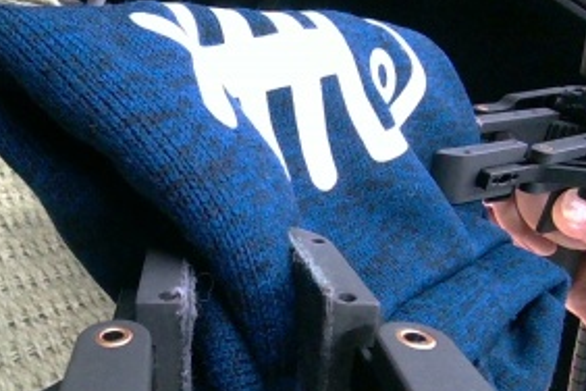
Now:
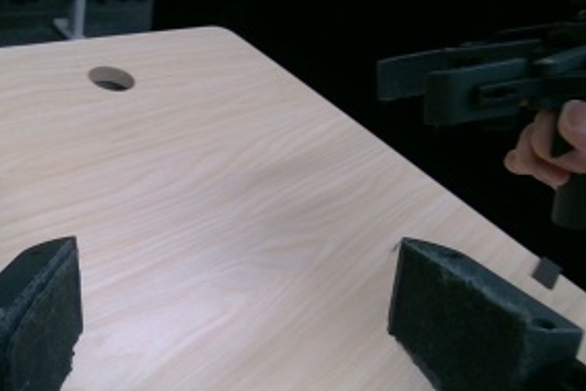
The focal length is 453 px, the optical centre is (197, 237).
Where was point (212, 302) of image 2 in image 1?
hidden
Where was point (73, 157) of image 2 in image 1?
hidden
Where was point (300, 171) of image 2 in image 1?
hidden
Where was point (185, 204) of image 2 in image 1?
hidden
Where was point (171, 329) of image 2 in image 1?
hidden
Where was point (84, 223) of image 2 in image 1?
hidden
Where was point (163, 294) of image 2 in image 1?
hidden
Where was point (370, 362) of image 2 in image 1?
hidden
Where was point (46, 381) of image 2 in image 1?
on the gripper
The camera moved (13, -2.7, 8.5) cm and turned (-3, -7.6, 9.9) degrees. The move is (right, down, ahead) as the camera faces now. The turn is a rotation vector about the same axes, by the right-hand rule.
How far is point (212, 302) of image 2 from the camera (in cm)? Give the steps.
Match in image 1: hidden, so can't triangulate
Depth by eye ~ 31.9 cm
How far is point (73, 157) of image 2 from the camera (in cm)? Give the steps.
Match in image 1: hidden, so can't triangulate
Depth by eye ~ 38.3 cm
